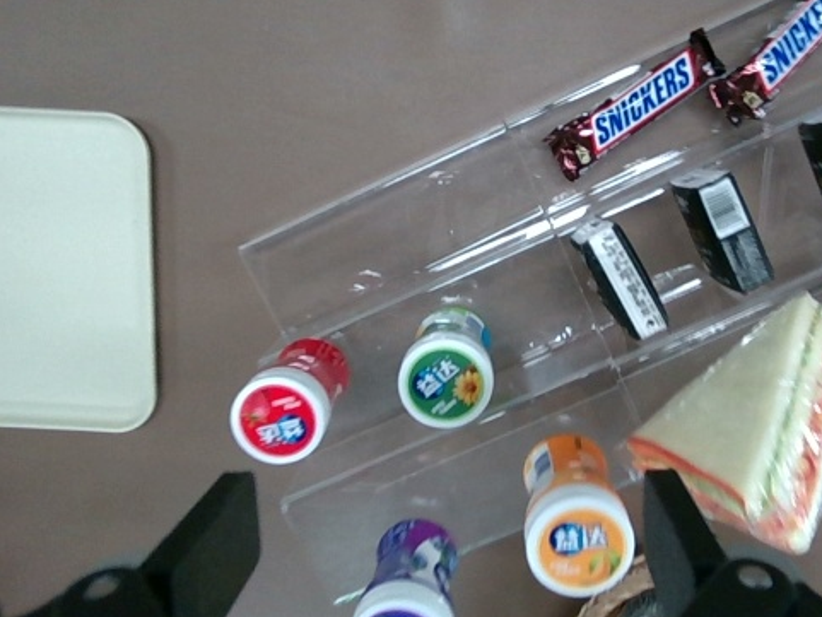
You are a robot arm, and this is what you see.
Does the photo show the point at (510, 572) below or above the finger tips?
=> below
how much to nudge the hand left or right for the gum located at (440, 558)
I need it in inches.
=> left by 1.0 in
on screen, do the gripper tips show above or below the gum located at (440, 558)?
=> above
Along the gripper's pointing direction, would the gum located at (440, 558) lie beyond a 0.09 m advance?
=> yes
